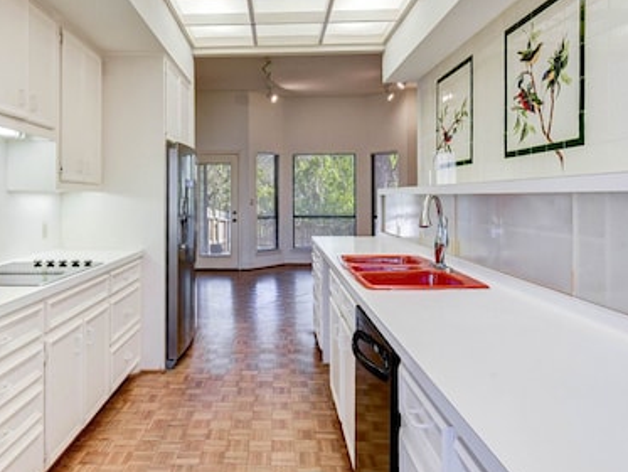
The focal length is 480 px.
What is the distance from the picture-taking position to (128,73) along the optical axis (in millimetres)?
3322

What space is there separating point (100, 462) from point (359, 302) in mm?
1500

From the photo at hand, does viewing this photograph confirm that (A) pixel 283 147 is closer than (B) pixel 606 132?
No

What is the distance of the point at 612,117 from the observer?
1.97 metres

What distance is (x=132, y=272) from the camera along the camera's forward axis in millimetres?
3192

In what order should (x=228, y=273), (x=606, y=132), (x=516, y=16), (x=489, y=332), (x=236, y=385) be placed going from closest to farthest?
(x=489, y=332) < (x=606, y=132) < (x=516, y=16) < (x=236, y=385) < (x=228, y=273)

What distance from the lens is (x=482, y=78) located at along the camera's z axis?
123 inches

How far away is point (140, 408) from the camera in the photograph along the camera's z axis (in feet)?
9.40

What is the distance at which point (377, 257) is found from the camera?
9.98 feet

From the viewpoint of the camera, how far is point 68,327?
7.22ft

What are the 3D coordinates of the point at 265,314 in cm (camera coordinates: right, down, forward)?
(-56, 84, 527)

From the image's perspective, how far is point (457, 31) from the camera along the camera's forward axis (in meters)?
3.09

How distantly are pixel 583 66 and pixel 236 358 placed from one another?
9.69 ft

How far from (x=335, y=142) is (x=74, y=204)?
234 inches

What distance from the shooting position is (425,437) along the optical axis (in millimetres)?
1169

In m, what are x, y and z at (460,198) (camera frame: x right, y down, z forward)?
(0.82, -0.23, 2.87)

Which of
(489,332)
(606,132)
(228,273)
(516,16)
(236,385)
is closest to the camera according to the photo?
(489,332)

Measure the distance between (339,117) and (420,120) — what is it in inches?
170

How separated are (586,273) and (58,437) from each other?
7.38ft

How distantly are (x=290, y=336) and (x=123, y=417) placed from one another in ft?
6.35

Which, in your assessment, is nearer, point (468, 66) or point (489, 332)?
point (489, 332)

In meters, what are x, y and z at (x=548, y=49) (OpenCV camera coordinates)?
(1.09, -0.89, 2.38)

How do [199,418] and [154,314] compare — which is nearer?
[199,418]
